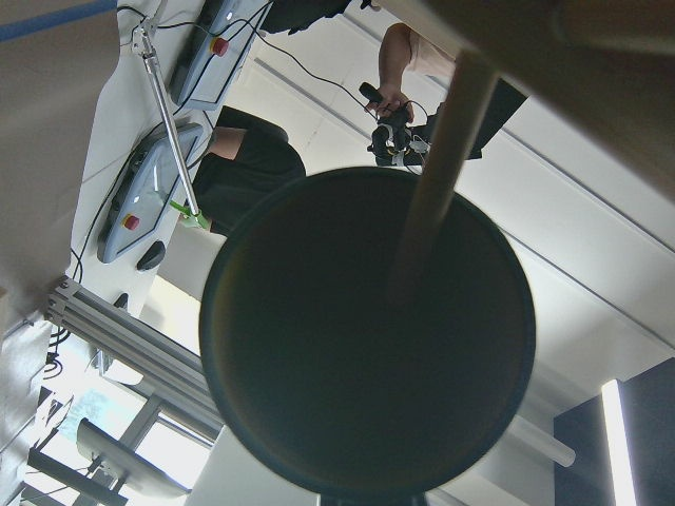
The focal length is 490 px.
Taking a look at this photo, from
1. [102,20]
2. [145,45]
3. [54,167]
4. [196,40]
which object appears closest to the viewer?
[102,20]

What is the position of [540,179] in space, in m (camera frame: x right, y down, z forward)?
(0.981, -0.369, 2.378)

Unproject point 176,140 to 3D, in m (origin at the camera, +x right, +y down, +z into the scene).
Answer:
(-0.288, -0.206, 0.876)

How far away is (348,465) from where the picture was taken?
13.0 cm

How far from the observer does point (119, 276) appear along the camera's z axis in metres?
1.270

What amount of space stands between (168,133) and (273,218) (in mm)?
802

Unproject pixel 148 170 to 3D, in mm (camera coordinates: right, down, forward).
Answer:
(-350, -158, 906)

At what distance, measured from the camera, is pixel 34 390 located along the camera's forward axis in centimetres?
79.9

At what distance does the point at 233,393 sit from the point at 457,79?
0.310 ft

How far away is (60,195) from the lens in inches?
19.34

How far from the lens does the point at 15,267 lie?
0.491m

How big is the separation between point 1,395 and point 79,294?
0.210 meters

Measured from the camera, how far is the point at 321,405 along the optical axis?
0.448 feet

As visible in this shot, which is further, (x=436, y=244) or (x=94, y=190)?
(x=94, y=190)

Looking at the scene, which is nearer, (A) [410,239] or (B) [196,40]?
(A) [410,239]

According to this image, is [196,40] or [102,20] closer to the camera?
[102,20]

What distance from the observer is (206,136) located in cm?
123.5

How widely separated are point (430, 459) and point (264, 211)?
80 mm

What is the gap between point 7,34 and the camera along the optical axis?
302 mm

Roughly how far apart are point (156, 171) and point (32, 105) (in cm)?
62.7

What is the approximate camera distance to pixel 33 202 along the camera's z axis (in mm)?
452

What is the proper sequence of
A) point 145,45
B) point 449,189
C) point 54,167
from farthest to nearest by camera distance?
point 145,45, point 54,167, point 449,189

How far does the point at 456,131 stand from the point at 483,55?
16mm
